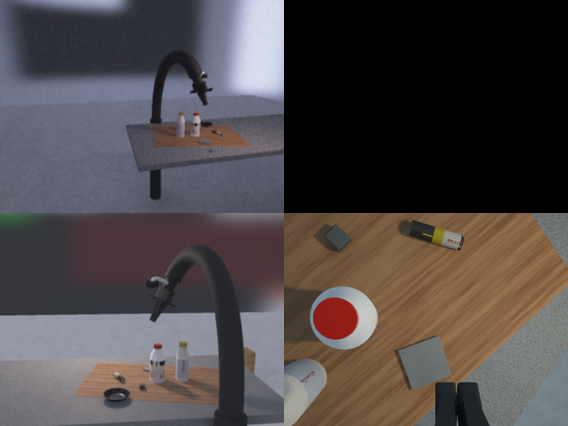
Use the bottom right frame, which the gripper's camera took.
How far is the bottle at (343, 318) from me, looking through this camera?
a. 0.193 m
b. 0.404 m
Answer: a
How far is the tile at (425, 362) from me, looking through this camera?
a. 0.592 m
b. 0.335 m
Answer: b
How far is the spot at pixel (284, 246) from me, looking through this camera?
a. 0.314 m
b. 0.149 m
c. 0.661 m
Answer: a
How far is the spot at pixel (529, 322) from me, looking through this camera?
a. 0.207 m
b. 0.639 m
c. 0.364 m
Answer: c
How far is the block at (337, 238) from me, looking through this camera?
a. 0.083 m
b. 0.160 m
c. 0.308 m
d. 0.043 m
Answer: c
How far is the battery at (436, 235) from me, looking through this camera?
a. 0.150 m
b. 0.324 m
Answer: b
